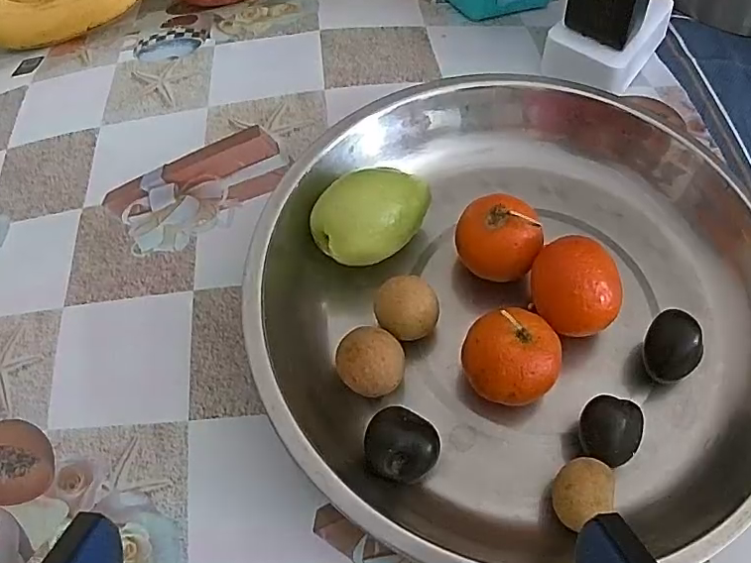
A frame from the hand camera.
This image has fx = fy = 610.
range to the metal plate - 27 cm.
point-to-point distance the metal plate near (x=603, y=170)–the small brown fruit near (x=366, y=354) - 16 cm.
